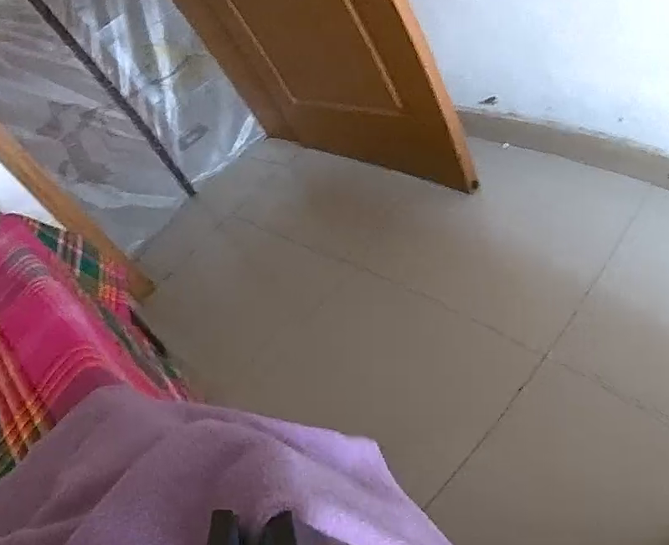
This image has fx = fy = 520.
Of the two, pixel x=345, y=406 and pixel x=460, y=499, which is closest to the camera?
pixel x=460, y=499
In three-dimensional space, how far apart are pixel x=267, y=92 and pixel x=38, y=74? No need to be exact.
approx. 797 millimeters
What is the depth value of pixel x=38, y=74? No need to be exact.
approx. 1455 millimeters
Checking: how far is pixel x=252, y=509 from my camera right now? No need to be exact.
approx. 113 millimeters
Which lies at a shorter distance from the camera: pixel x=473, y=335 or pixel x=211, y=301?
pixel x=473, y=335
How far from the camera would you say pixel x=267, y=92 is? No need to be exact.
approx. 1756 millimeters
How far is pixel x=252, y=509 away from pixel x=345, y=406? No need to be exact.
approx. 939 millimeters
